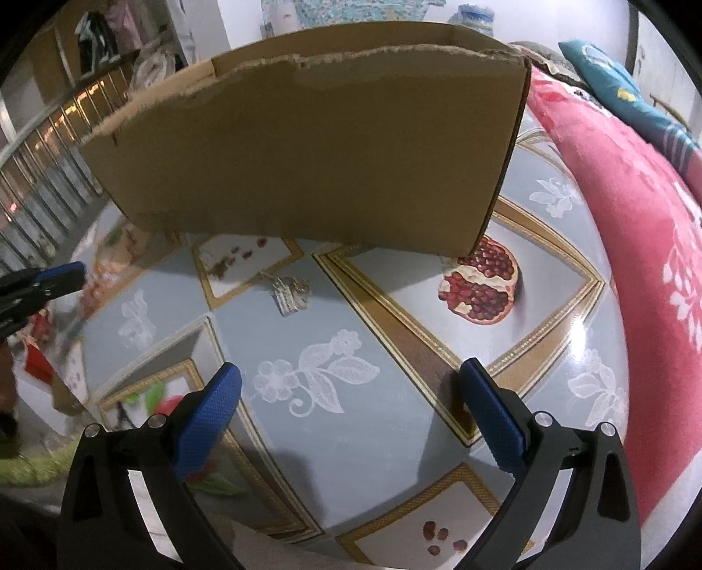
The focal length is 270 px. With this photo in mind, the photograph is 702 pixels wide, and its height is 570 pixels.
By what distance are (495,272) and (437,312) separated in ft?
0.146

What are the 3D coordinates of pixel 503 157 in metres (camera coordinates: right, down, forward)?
(0.062, -0.053, 0.085)

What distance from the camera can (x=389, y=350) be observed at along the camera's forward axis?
0.412ft

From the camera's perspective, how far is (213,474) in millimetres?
99

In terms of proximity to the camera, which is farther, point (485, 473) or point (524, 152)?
point (524, 152)

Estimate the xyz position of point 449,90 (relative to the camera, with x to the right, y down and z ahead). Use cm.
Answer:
(3.5, -6.8, 6.8)

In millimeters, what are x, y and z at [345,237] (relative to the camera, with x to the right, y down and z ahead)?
(-2, -31, 157)

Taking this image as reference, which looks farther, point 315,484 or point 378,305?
point 378,305

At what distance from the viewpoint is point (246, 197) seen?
14.2 cm

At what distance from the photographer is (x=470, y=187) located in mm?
103

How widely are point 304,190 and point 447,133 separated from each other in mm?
75

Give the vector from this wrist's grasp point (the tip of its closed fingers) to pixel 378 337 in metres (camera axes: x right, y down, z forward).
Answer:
(0.014, -0.013, 0.001)

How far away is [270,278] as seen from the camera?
0.512 feet

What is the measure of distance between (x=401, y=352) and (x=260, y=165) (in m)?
0.114

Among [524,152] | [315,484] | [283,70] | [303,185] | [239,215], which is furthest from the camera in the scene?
[524,152]

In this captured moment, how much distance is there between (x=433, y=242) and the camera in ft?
0.465

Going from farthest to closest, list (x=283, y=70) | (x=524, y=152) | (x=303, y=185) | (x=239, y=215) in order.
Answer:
1. (x=524, y=152)
2. (x=239, y=215)
3. (x=303, y=185)
4. (x=283, y=70)

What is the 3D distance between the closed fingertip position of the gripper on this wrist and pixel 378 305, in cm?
3.3

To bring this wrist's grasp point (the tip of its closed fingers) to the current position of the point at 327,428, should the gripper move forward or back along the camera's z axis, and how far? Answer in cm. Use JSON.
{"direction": "back", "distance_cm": 2.0}

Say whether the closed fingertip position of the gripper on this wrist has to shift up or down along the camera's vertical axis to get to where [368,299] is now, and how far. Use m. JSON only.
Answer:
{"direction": "up", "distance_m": 0.032}

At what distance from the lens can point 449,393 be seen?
0.363 feet

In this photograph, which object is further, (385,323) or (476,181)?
(385,323)

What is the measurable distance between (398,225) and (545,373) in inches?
4.31

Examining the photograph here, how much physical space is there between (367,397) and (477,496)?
72 millimetres

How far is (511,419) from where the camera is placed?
6.7 centimetres

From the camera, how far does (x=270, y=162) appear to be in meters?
0.116

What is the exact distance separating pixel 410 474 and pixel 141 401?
6.24 inches
